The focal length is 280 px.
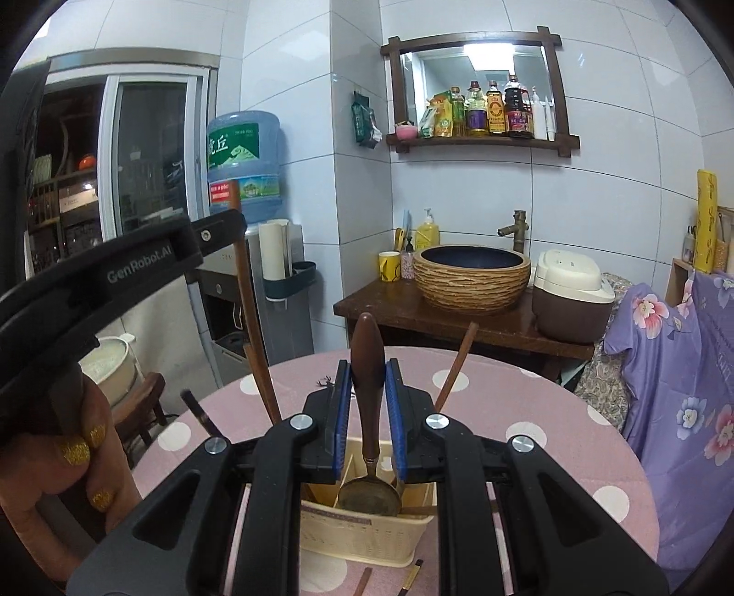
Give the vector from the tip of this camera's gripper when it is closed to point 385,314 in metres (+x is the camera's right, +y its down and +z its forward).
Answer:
(0.049, 0.016, 0.686)

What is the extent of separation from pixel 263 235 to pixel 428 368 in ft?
1.832

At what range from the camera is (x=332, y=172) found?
825mm

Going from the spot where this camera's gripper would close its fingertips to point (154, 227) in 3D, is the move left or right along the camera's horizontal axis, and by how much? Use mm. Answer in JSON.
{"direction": "left", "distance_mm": 54}

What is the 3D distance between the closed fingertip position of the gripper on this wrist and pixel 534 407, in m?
0.423

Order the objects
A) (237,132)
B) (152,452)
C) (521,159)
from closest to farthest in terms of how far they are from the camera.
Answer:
(152,452)
(237,132)
(521,159)

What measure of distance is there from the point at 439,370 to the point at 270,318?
0.580 metres

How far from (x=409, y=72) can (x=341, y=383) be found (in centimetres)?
130.6

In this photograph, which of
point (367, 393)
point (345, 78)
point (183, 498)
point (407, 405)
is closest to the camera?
point (183, 498)

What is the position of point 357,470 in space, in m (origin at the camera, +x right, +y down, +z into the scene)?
(-0.009, 0.153, 0.215)

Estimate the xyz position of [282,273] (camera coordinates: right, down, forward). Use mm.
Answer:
(-247, -67, 790)

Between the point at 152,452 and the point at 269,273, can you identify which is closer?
the point at 152,452

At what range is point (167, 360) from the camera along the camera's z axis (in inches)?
33.13

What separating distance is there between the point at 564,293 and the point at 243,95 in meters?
1.357

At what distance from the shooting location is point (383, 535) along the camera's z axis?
0.152 m

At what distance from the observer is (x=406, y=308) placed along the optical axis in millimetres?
843

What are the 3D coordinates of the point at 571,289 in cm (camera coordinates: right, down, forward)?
(45.7, -1.4, 51.3)

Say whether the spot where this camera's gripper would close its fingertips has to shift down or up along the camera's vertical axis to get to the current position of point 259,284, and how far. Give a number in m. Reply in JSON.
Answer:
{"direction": "up", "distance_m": 0.072}

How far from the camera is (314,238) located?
3.093ft

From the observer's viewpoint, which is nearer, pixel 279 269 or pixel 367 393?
pixel 367 393

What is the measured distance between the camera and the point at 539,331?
24.98 inches

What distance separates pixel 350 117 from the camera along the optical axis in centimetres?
83.2

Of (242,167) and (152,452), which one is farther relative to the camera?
(242,167)

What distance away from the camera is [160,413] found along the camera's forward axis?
0.481 m

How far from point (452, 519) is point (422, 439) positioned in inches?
1.22

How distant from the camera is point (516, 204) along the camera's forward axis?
92.3 centimetres

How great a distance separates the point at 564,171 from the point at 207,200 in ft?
4.523
